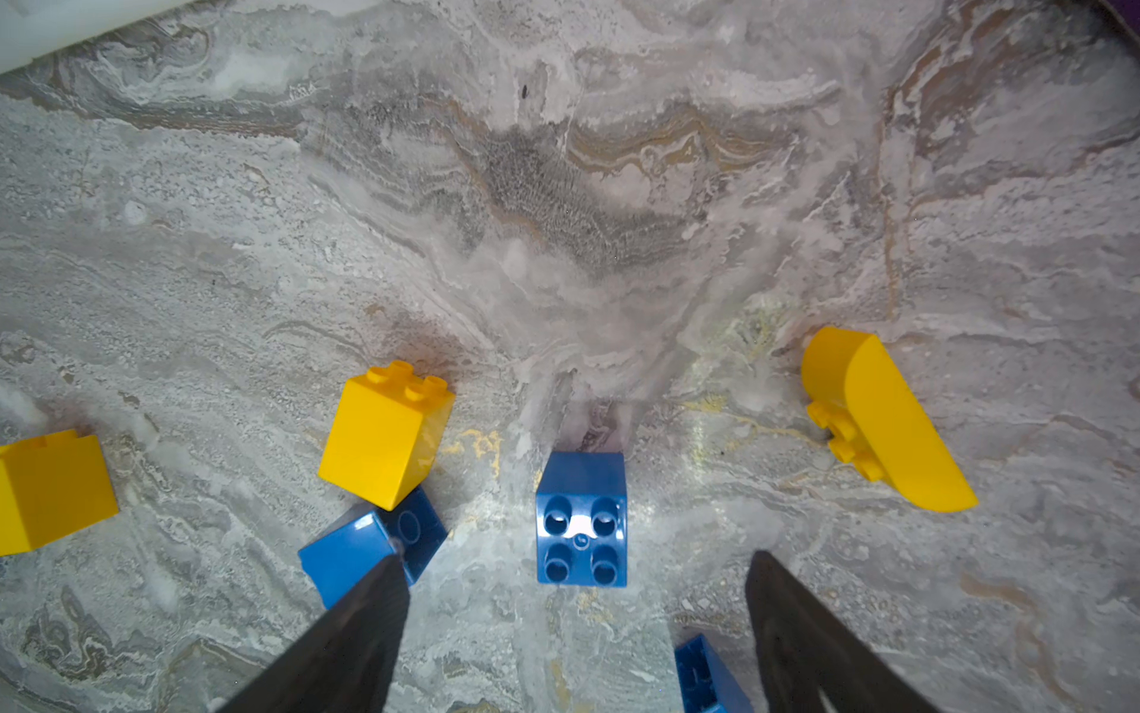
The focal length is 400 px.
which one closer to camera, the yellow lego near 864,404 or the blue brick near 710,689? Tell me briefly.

The nearer one is the yellow lego.

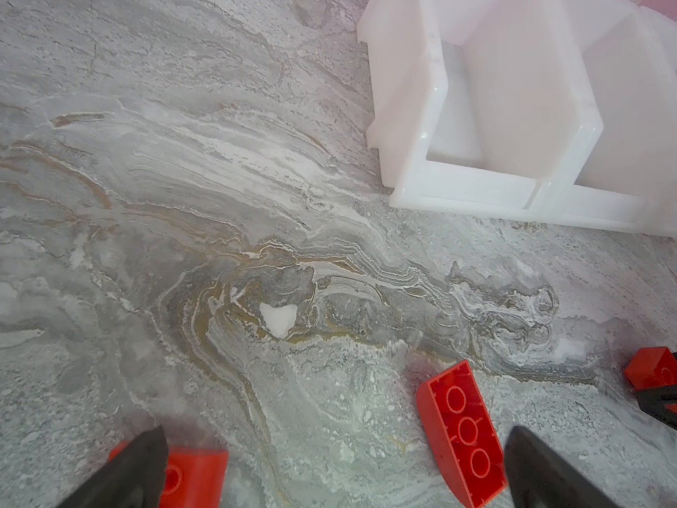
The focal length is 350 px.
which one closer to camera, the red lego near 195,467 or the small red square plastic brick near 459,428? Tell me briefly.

The nearer one is the red lego.

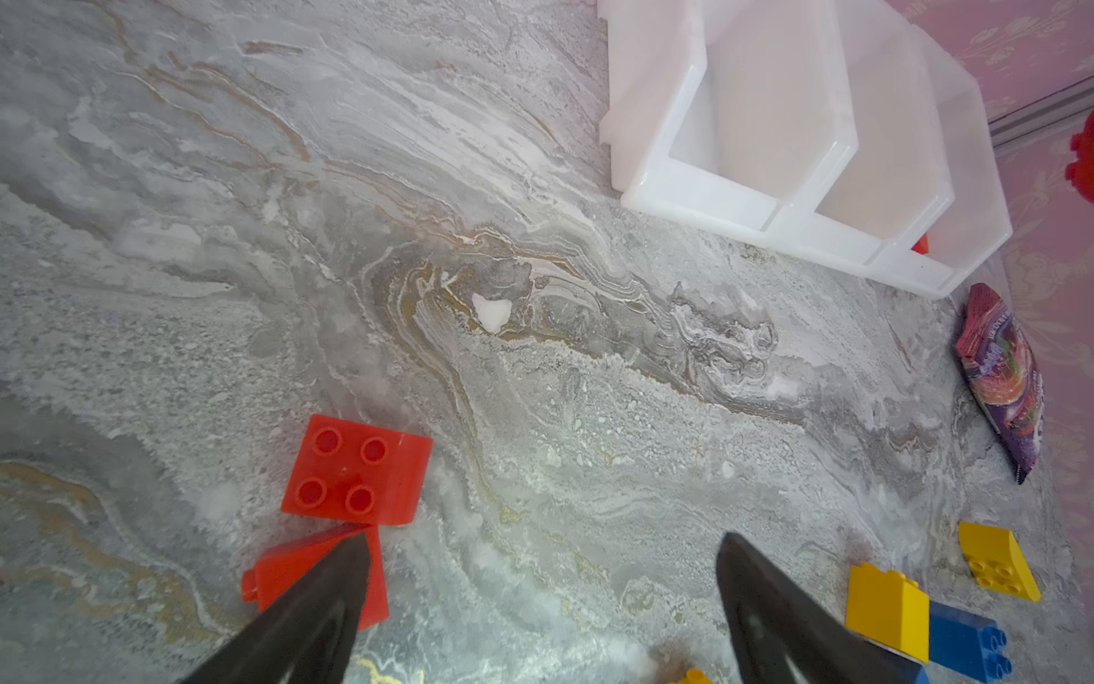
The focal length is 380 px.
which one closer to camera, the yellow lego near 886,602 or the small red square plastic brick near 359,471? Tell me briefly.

The nearer one is the small red square plastic brick.

